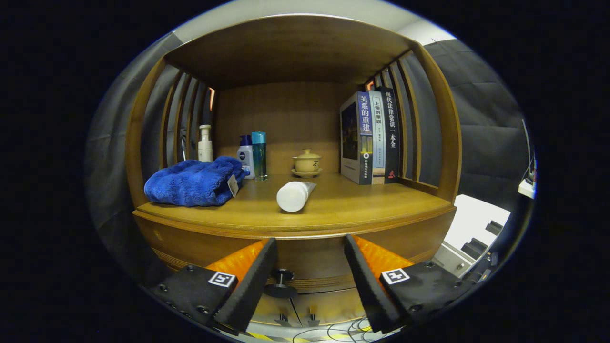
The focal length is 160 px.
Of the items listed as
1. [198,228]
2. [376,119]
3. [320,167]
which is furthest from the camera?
[320,167]

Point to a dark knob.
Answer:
(281, 283)

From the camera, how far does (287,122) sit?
48.5cm

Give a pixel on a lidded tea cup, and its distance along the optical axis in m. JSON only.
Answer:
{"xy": [308, 163], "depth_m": 0.428}

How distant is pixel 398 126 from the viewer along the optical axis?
314 mm

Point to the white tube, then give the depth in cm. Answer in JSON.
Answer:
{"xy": [294, 195], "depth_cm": 18.9}

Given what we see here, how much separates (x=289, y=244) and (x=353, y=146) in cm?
30.6

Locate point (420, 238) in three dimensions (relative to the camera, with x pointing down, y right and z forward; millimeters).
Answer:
(97, 155, 161)

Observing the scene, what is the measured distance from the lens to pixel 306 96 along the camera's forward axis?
471 mm

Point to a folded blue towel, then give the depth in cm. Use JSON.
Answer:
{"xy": [195, 182], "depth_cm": 18.9}

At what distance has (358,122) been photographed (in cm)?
32.3

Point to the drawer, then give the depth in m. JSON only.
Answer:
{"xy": [305, 267], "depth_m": 0.150}

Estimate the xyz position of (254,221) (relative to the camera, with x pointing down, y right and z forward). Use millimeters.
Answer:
(58, -64, 168)

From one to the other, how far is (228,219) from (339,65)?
0.500 meters

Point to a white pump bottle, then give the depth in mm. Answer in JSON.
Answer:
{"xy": [205, 144], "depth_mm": 377}

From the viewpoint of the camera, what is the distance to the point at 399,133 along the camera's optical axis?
0.316 meters

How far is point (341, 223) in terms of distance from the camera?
16.1 centimetres

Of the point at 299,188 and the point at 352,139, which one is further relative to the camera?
the point at 352,139

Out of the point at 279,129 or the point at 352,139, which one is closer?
the point at 352,139

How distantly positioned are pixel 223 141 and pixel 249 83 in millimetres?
259

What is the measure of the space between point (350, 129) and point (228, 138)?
40.5cm

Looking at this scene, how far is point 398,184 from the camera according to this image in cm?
32.1

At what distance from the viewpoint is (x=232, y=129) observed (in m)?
0.475
